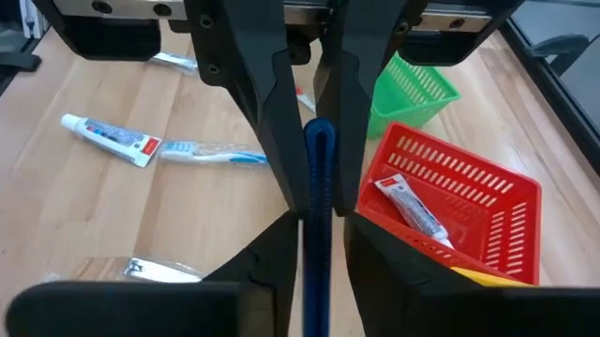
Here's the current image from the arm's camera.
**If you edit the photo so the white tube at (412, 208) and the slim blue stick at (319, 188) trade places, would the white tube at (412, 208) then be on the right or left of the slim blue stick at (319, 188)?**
left

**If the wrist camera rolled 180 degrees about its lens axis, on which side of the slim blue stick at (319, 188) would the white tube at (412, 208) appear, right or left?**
left

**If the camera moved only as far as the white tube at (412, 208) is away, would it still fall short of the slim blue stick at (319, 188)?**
no

